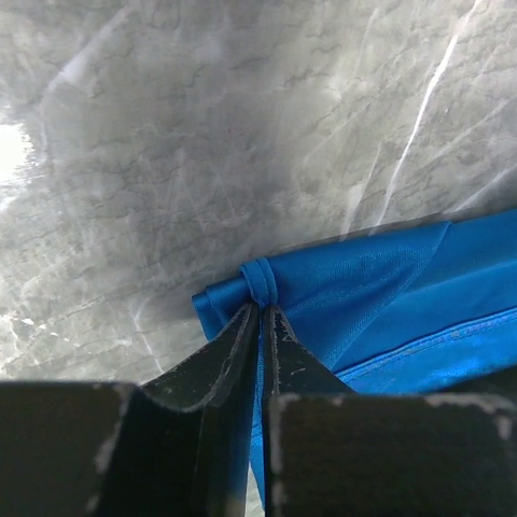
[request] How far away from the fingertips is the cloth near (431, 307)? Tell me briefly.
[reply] Looks like 81 mm.
